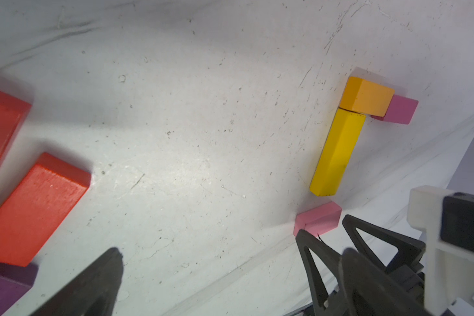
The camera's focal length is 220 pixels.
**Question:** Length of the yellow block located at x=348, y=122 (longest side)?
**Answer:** Approximately 8.9 centimeters.

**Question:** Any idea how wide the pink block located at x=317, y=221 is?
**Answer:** Just about 3.2 centimeters.

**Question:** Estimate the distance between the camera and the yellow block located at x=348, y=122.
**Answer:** Around 21.6 centimeters.

